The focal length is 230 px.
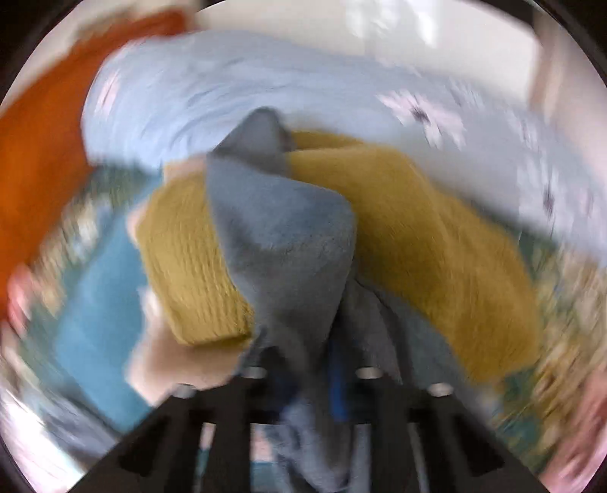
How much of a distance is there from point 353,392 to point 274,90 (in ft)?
1.959

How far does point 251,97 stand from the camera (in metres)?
0.446

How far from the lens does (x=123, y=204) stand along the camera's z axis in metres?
0.455

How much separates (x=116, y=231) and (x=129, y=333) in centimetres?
26.9

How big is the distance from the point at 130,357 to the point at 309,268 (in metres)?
0.333

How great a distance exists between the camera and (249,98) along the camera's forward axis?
1.462 ft

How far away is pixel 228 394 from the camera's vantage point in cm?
6.4

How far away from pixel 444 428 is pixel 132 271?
0.456 m

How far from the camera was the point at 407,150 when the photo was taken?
1.051 ft

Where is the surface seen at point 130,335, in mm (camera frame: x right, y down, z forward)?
(-269, 116, 280)

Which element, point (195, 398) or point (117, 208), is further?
point (117, 208)

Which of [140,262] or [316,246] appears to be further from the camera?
[140,262]

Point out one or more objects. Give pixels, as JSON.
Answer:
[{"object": "mustard knit garment", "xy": [436, 235]}]

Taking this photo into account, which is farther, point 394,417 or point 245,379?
point 245,379

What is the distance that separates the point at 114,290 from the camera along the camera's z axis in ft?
1.068

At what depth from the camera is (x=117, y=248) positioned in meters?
0.378

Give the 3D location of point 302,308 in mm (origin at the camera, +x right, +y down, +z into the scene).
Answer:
(0, 23, 113)

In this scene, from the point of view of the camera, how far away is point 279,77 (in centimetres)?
46.6
